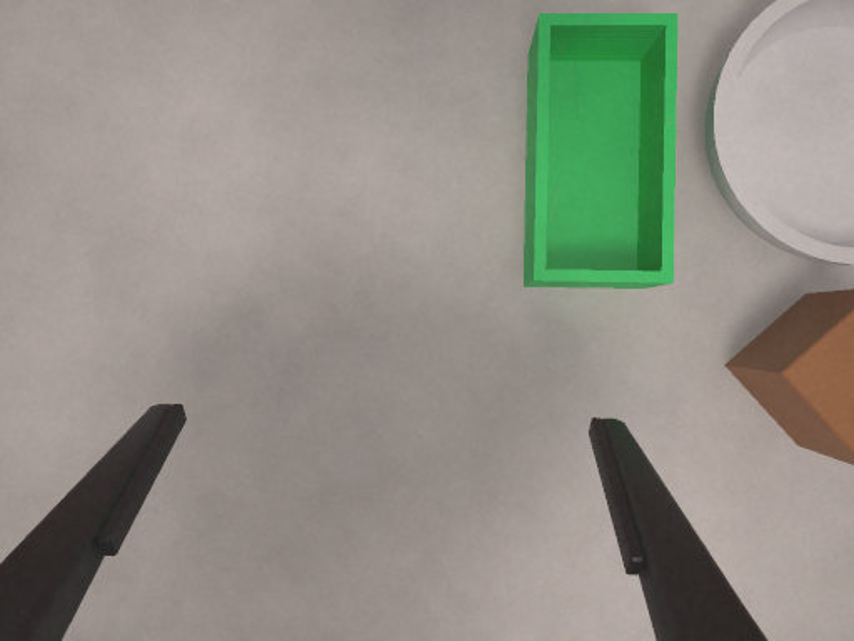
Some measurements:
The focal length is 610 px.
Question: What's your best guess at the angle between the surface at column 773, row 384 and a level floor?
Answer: 90°

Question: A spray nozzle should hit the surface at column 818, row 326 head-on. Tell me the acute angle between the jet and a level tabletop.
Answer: 0°

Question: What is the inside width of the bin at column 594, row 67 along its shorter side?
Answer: 3.2 cm

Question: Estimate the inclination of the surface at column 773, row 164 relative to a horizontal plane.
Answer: 0°

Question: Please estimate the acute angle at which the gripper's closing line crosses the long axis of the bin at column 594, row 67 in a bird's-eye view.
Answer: 89°

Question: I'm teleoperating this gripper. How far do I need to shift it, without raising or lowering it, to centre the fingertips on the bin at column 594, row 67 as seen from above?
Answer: 9.0 cm

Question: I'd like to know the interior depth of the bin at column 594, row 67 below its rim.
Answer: 2.3 cm

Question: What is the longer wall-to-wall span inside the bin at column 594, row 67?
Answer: 6.9 cm

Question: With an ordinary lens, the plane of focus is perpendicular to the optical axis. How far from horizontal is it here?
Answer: 3°

